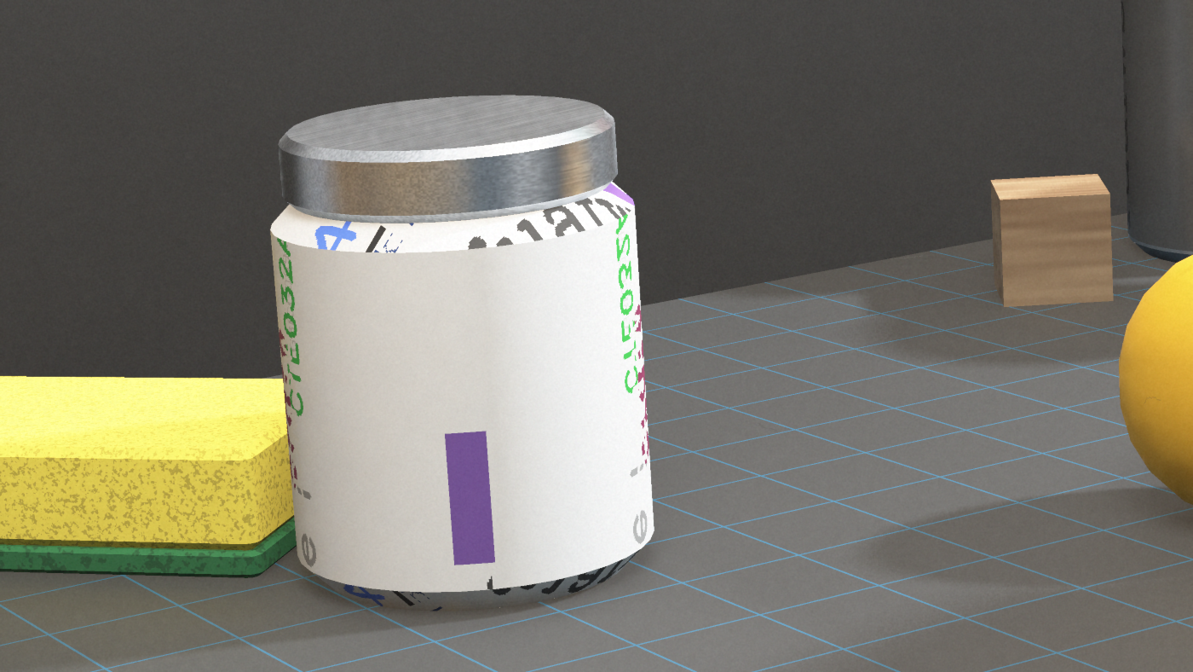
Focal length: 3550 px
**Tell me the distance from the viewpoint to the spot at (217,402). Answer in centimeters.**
~81.5 cm.

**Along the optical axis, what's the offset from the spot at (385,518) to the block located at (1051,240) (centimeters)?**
~24.9 cm.

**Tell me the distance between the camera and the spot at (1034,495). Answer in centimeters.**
~80.2 cm.

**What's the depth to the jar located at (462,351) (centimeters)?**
~72.5 cm.

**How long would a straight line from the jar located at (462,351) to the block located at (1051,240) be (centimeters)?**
~30.4 cm.

